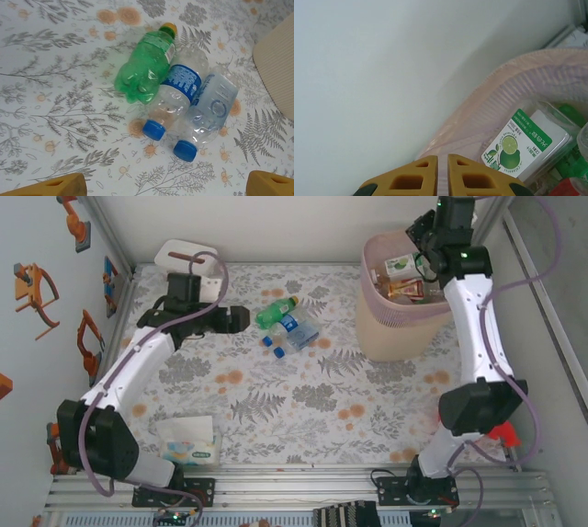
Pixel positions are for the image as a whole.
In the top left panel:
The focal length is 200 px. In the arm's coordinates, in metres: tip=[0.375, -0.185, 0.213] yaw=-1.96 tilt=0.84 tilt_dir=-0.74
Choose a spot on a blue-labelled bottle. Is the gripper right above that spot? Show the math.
Blue-labelled bottle: pixel (174, 98)
Going straight down, the gripper lands at: (114, 178)
Error right in the image ≈ 0.070 m
Error up in the image ≈ 0.106 m
Image right, in the arm's axes = (cos(yaw), sin(yaw)) = (cos(-1.96), sin(-1.96)) = (-0.379, -0.925)
Image up, in the arm's axes = (-sin(yaw), cos(yaw)) = (0.925, -0.379)
Move = error right × image right + error up × image up = 0.070 × (-0.379, -0.925) + 0.106 × (0.925, -0.379) = (0.072, -0.105) m
Goal = tip + move = (0.375, -0.185) + (0.072, -0.105) = (0.447, -0.290) m
Distance to move = √(0.072² + (-0.105)²) = 0.127 m
Lined up (within 0.02 m)? 0.127 ≥ 0.02, so no
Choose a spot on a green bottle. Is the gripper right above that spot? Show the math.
Green bottle: pixel (146, 65)
Going straight down, the gripper lands at: (114, 178)
Error right in the image ≈ 0.025 m
Error up in the image ≈ 0.142 m
Image right, in the arm's axes = (cos(yaw), sin(yaw)) = (cos(-1.96), sin(-1.96)) = (-0.379, -0.925)
Image up, in the arm's axes = (-sin(yaw), cos(yaw)) = (0.925, -0.379)
Move = error right × image right + error up × image up = 0.025 × (-0.379, -0.925) + 0.142 × (0.925, -0.379) = (0.122, -0.077) m
Goal = tip + move = (0.375, -0.185) + (0.122, -0.077) = (0.497, -0.262) m
Distance to move = √(0.122² + (-0.077)²) = 0.144 m
Lined up (within 0.02 m)? 0.144 ≥ 0.02, so no
